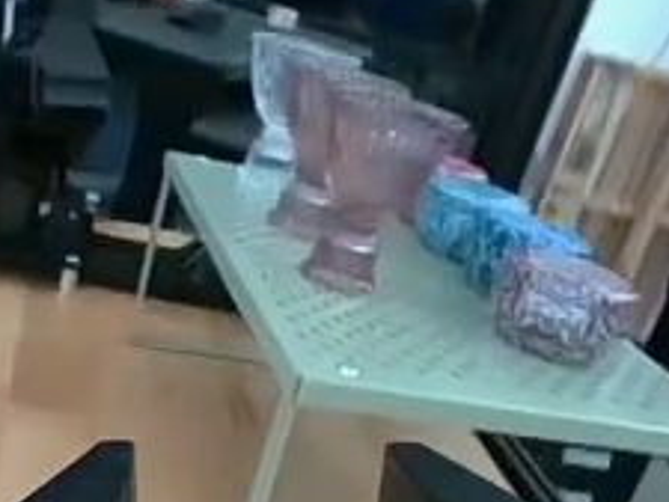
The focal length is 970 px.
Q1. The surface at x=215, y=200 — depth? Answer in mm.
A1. 562mm

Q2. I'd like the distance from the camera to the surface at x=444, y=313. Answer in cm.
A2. 48.6cm

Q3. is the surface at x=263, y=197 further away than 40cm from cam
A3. yes

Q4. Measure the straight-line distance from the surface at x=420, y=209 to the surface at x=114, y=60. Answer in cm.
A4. 64.4cm

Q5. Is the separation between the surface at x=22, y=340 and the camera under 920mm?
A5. yes

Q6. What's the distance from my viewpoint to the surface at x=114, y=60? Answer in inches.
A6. 44.5in

